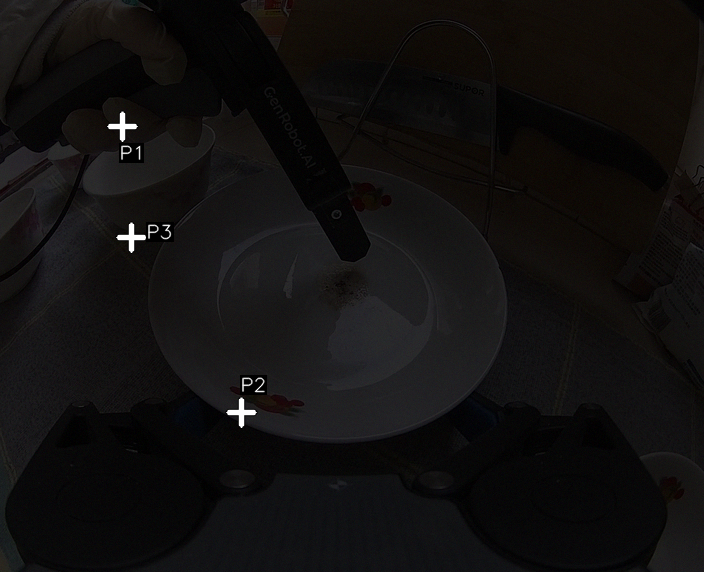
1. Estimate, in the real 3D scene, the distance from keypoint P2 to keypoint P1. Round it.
roughly 6 inches
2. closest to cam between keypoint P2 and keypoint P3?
keypoint P2
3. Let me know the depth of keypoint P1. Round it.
roughly 5 inches
